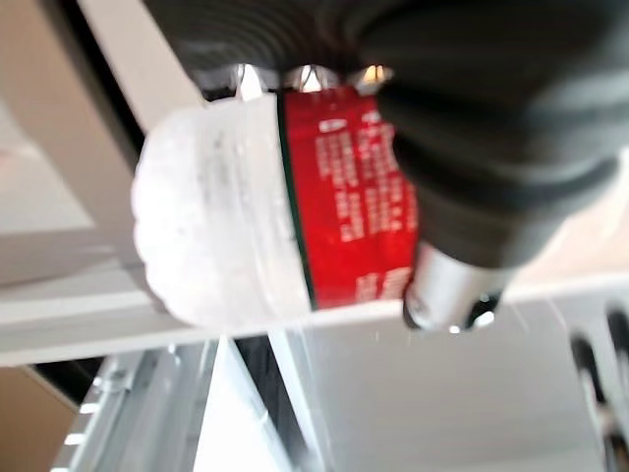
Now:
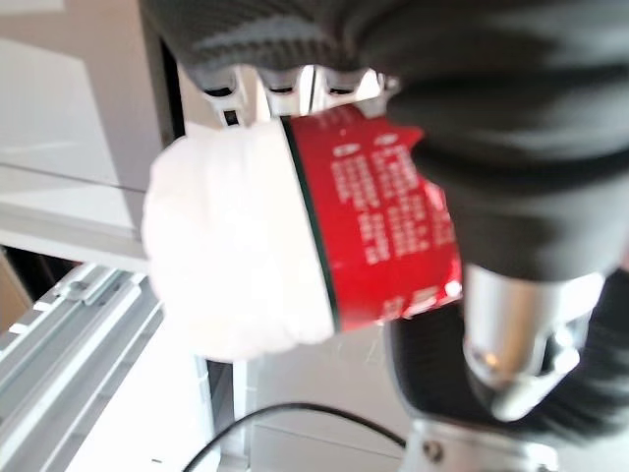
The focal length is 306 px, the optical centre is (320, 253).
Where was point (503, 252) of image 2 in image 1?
on the gripper
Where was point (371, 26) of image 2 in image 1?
on the gripper
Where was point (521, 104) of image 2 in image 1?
on the gripper
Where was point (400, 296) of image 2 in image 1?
moved
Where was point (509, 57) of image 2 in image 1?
on the gripper
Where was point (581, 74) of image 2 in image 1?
on the gripper
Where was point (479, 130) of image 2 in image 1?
on the gripper
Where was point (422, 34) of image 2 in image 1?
on the gripper
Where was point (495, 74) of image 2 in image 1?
on the gripper
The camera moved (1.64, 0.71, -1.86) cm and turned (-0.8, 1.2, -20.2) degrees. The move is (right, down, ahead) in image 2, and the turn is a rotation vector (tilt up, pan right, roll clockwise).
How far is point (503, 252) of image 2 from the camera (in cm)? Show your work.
In image 1: it moves with the camera, so can't triangulate
Depth by eye ≈ 6.2 cm
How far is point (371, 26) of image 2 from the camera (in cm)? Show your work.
In image 1: it moves with the camera, so can't triangulate
Depth by eye ≈ 5.2 cm
